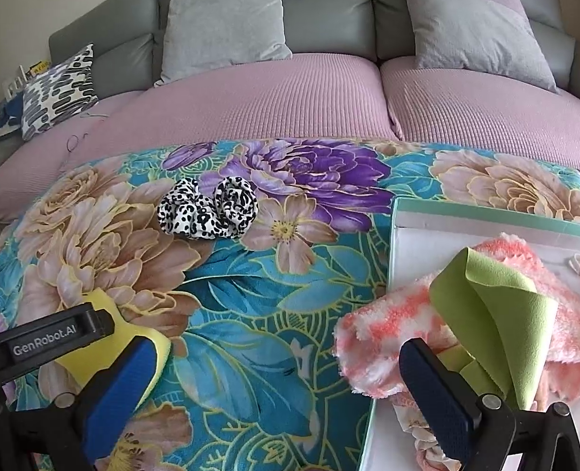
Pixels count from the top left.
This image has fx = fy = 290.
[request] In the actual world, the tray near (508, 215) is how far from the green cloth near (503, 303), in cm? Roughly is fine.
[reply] 14 cm
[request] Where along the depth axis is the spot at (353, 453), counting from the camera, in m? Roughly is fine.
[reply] 0.13 m
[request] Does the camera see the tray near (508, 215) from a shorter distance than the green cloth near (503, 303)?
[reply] no
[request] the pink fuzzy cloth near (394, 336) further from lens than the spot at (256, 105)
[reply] no
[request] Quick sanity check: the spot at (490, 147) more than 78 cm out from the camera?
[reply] no
